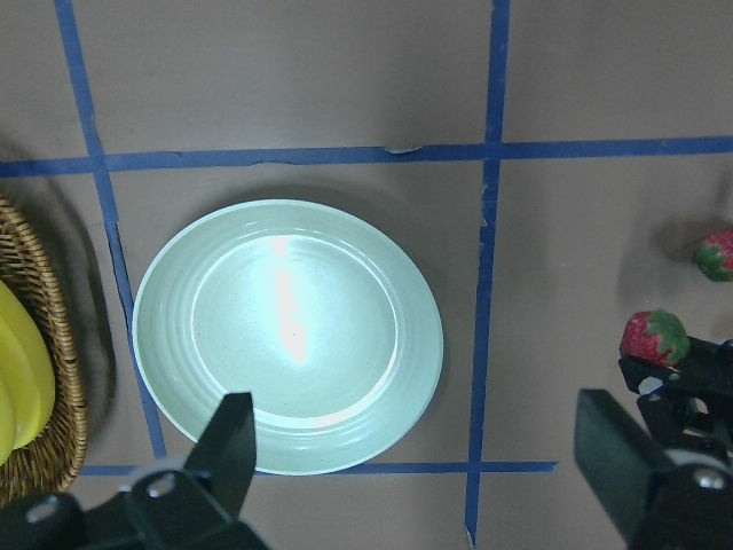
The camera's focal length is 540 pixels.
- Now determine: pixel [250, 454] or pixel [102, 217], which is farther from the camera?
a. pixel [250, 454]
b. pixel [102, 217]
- b
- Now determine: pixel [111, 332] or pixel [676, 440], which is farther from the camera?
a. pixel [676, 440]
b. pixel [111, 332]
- b
